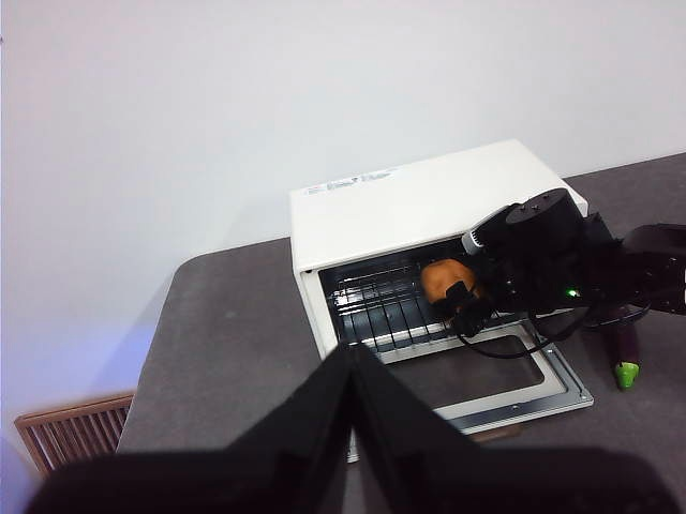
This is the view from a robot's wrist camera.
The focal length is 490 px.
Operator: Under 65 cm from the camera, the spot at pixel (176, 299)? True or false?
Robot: false
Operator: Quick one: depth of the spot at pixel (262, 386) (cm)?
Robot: Close to 70.6 cm.
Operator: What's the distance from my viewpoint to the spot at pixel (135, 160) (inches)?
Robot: Depth: 35.3 in.
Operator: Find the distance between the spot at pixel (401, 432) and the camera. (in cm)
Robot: Estimated at 8.3 cm.
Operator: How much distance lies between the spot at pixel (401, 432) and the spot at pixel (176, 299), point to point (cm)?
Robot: It's about 90.0 cm.
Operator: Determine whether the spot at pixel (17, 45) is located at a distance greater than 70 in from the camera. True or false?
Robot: false
